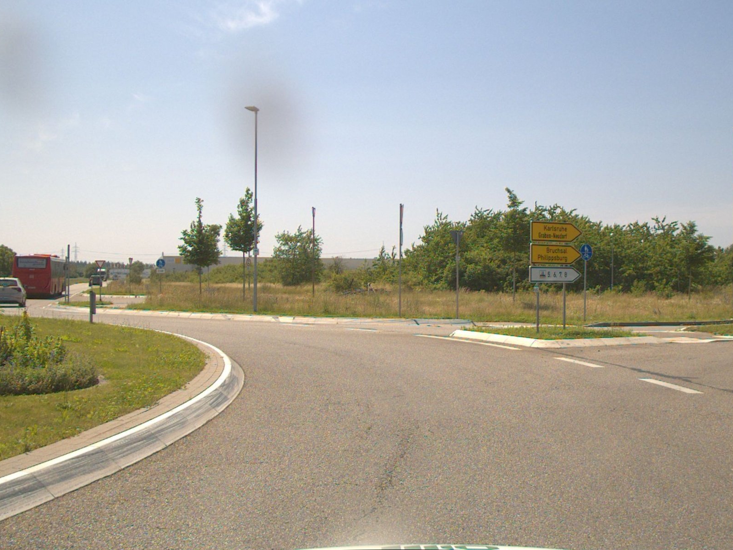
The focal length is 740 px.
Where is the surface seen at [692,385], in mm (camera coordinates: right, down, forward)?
(4843, 1570, 10786)

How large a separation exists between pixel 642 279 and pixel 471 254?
1615 cm

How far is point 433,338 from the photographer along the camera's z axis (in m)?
18.7

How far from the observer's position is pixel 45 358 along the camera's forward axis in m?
8.76

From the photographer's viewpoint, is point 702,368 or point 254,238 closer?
point 702,368

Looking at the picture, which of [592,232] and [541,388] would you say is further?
[592,232]

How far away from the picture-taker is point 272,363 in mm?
12688

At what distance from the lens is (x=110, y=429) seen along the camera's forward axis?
21.4ft

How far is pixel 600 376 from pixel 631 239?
58.0m

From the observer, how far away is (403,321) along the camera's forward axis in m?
25.2

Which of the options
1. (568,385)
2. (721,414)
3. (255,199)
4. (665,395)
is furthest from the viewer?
(255,199)

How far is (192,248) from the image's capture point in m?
43.2

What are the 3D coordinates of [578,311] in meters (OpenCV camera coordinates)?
(8.57, 1.40, 29.54)

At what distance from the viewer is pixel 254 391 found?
9.68 metres

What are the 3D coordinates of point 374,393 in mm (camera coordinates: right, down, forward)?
(111, 1457, 9596)

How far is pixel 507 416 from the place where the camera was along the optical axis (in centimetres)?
819

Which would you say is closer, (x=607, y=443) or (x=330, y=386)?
(x=607, y=443)

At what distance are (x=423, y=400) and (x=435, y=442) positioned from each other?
220 cm

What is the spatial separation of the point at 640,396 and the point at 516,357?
15.2ft

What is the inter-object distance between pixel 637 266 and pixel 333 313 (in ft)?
143

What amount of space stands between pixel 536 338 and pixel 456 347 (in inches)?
80.3

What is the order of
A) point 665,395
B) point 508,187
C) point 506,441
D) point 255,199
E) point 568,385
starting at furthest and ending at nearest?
point 508,187 > point 255,199 > point 568,385 > point 665,395 > point 506,441

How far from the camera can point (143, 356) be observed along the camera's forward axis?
11.4 m
